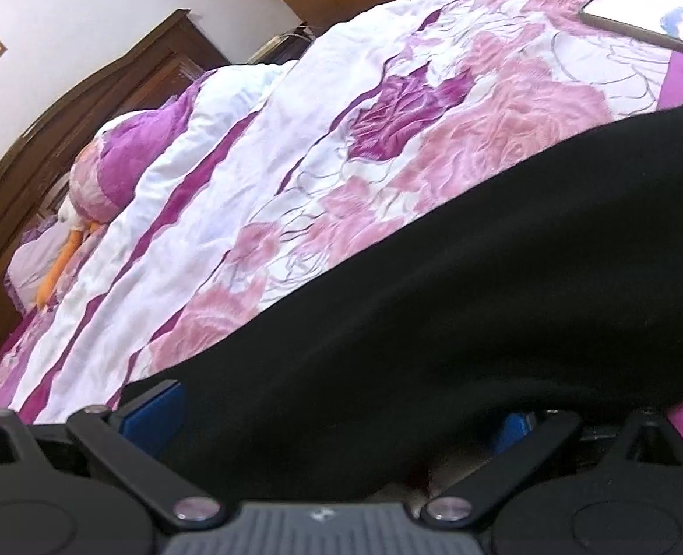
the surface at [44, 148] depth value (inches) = 65.2
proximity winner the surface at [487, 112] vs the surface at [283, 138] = surface at [487, 112]
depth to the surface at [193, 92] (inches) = 34.5
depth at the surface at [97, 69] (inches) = 67.4
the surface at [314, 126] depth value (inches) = 15.1
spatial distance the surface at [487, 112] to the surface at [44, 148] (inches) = 83.9
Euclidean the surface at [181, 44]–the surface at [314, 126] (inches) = 76.2
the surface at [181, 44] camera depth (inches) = 72.3
